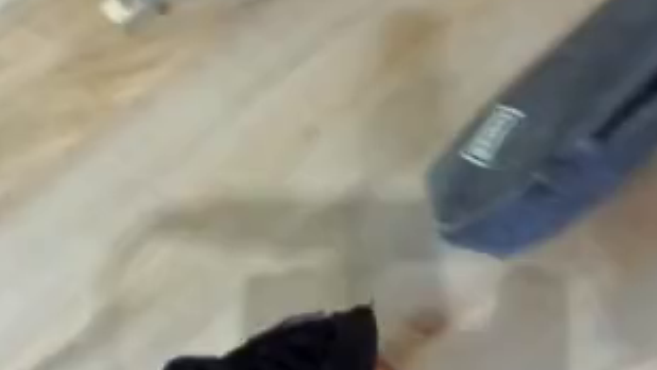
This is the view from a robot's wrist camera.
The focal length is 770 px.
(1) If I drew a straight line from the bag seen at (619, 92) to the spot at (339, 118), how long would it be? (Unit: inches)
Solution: 6.6 in
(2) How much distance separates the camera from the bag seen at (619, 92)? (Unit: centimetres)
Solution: 39.0 cm
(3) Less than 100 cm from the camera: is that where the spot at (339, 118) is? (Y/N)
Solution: Y
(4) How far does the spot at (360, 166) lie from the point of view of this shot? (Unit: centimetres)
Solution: 47.8 cm
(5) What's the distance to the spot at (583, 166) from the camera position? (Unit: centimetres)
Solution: 38.6 cm
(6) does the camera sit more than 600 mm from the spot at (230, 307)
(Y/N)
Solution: N
